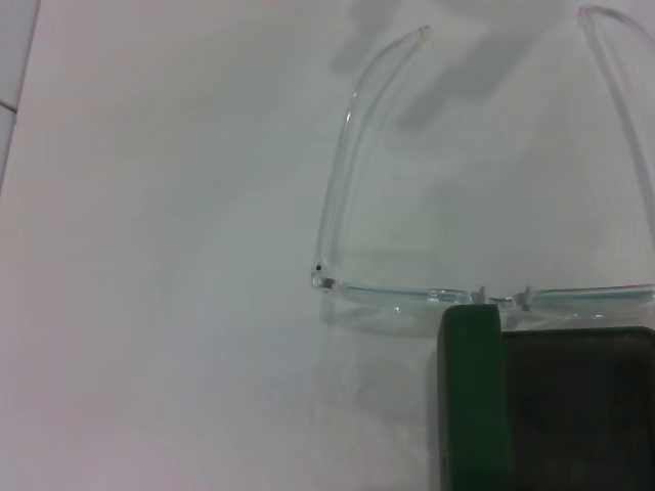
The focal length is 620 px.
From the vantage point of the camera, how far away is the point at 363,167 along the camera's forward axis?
306 millimetres

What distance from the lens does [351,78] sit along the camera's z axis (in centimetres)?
32.3

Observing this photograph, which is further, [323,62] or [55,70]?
[55,70]

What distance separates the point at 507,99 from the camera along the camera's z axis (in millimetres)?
285

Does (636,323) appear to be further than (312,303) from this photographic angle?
No

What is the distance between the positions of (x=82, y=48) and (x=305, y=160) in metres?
0.198

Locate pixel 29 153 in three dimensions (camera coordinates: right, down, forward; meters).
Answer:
(-0.189, -0.061, 0.408)

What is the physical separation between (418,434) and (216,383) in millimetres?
103

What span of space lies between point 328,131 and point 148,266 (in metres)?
0.123

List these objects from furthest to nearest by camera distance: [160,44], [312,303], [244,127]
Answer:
[160,44] > [244,127] > [312,303]

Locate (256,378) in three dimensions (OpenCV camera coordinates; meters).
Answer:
(-0.031, 0.062, 0.298)

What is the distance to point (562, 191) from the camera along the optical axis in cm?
26.3

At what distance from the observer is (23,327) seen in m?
0.367

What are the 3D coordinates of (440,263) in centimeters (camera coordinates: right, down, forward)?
(5.3, 0.7, 27.6)

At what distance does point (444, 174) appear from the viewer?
28.7 cm

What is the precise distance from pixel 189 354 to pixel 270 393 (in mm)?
51

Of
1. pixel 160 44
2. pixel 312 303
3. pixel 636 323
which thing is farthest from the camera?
pixel 160 44

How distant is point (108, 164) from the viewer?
1.239 feet

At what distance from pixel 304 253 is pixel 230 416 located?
0.086 m

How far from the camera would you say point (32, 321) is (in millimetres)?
366

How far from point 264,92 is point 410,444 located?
20.0 cm

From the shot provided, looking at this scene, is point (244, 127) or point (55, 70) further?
point (55, 70)

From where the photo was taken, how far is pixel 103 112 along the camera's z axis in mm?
392
